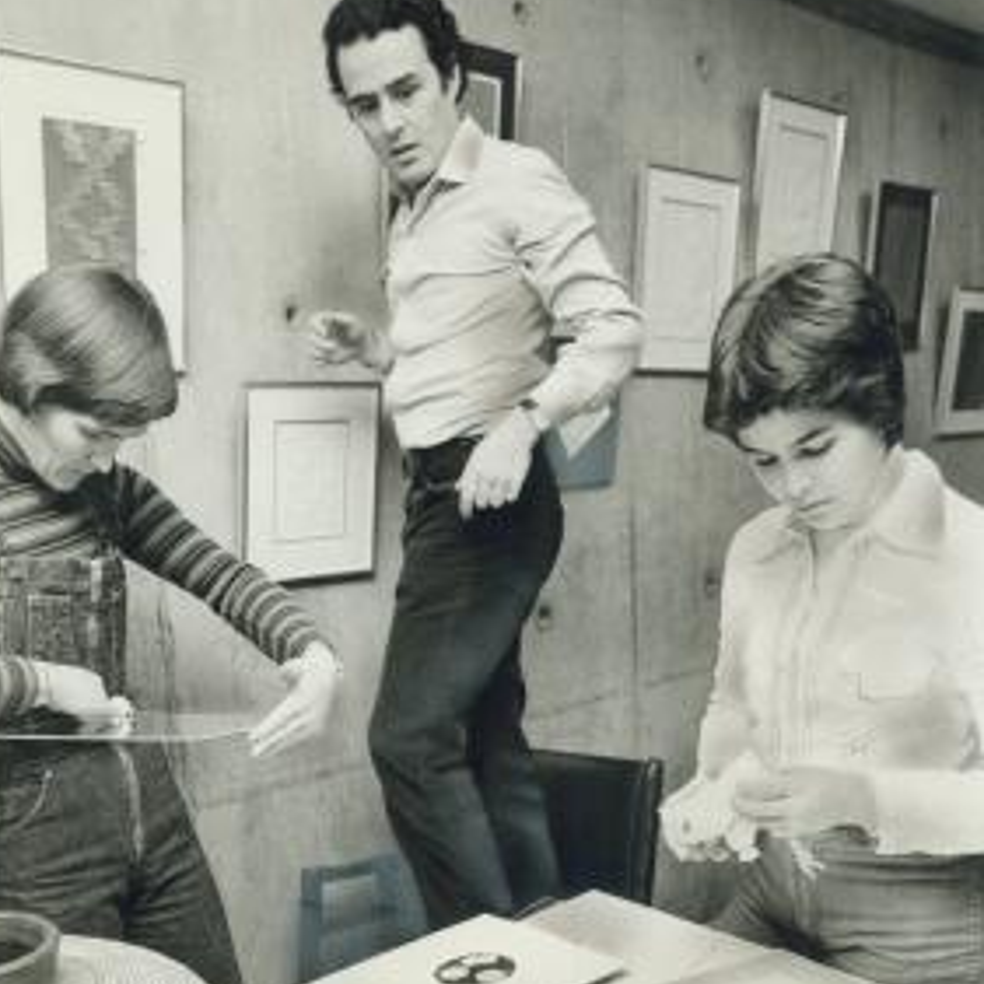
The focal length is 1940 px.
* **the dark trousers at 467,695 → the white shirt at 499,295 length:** 0.59 meters
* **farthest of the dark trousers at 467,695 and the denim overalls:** The dark trousers
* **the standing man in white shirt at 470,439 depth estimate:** 2.61 meters
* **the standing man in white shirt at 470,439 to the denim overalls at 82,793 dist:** 0.72 meters
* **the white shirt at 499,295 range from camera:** 2.51 meters
